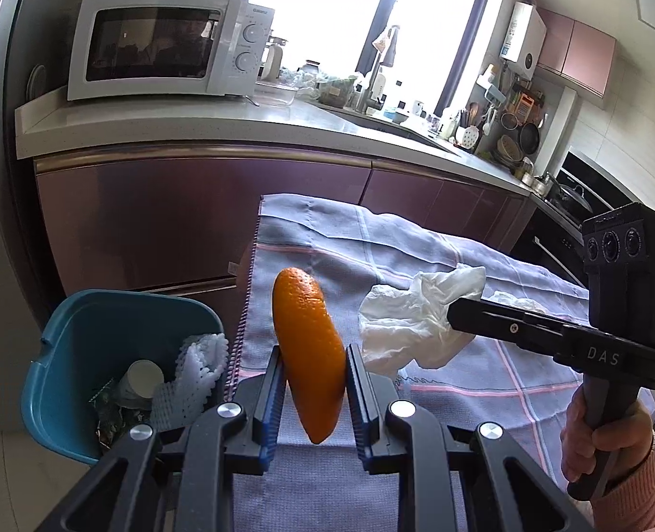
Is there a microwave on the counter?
Yes, a white microwave is sitting on the counter.
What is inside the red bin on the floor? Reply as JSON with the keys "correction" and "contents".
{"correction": "The bin is teal blue, not red.", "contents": "white foam netting, a pale round-ended item and a dark crinkled wrapper"}
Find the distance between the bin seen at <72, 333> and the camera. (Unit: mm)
Approximately 223 mm.
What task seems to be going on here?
Clearing items into a bin with grippers
